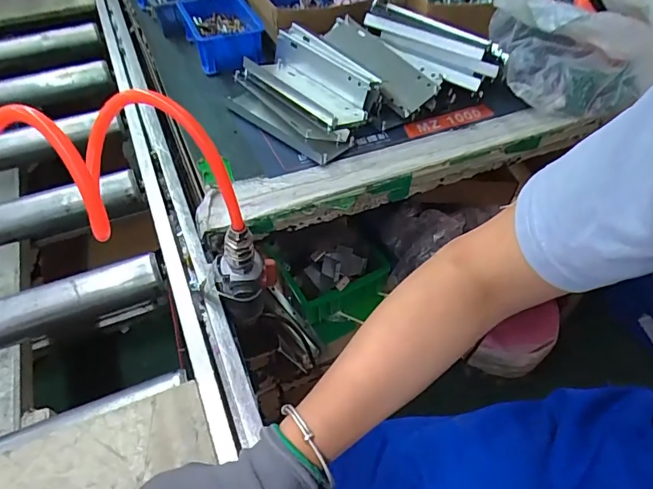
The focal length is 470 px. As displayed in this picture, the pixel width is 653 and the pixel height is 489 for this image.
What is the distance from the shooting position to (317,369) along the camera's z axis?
807 mm

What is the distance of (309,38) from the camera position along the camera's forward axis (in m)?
0.634

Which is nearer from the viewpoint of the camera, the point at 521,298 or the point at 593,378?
the point at 521,298

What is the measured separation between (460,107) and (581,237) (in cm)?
40.4

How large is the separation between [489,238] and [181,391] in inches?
10.66

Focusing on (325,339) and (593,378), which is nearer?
(593,378)

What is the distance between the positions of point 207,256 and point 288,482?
9.98 inches

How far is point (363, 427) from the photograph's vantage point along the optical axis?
33.0 cm

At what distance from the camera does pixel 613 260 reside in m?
0.259

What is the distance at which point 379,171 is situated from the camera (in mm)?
535

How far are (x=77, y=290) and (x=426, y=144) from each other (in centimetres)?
41.9

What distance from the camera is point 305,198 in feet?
1.663

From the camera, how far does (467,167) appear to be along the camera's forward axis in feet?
1.882

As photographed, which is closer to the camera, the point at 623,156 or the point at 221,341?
the point at 623,156

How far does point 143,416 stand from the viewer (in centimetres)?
37.5

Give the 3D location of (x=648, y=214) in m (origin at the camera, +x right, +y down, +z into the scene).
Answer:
(0.159, -0.015, 0.233)

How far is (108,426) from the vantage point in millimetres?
370

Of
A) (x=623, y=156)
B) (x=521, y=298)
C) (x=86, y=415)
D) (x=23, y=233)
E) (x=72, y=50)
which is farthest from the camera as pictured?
(x=72, y=50)

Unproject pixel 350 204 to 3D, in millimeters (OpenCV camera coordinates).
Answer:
(27, -45, 533)

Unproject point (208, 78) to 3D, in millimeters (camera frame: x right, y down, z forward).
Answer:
(-173, -243, 686)

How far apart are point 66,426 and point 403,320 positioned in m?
0.279

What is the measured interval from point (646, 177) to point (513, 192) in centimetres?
72.9

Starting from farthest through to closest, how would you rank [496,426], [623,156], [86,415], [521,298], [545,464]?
1. [496,426]
2. [545,464]
3. [86,415]
4. [521,298]
5. [623,156]
